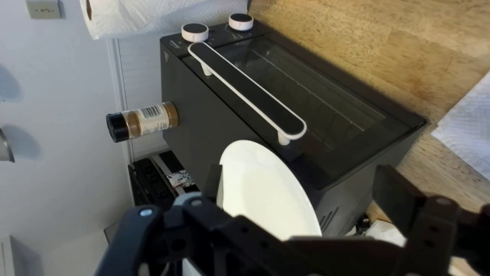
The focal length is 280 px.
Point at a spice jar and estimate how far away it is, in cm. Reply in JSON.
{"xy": [143, 122], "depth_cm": 42.3}
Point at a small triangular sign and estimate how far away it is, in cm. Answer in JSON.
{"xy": [166, 56], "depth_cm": 43.1}
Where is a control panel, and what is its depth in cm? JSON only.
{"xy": [219, 39], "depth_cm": 45.2}
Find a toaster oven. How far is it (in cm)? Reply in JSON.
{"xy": [203, 118], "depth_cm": 38.3}
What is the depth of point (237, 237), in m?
0.087
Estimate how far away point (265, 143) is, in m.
0.283
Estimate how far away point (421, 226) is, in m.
0.092
